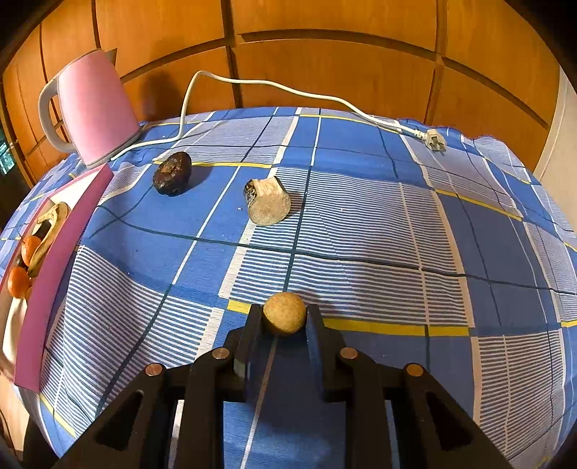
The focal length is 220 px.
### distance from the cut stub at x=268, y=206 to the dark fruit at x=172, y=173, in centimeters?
11 centimeters

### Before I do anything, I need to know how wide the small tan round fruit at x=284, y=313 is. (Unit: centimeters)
2 centimeters

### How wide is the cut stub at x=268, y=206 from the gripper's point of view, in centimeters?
3 centimeters

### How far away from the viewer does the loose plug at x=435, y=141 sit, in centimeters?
24 centimeters

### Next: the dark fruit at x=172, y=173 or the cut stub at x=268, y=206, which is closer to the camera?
The cut stub

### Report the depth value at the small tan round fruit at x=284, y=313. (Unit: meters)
0.11 meters

